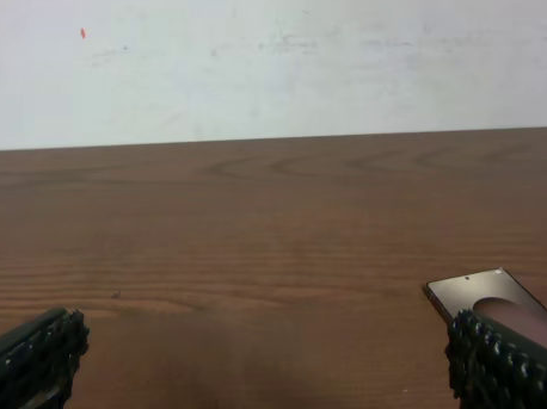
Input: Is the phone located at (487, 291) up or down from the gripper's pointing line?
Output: Down.
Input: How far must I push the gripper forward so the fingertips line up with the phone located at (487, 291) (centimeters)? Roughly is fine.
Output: 19cm.
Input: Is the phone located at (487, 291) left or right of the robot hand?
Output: Right.
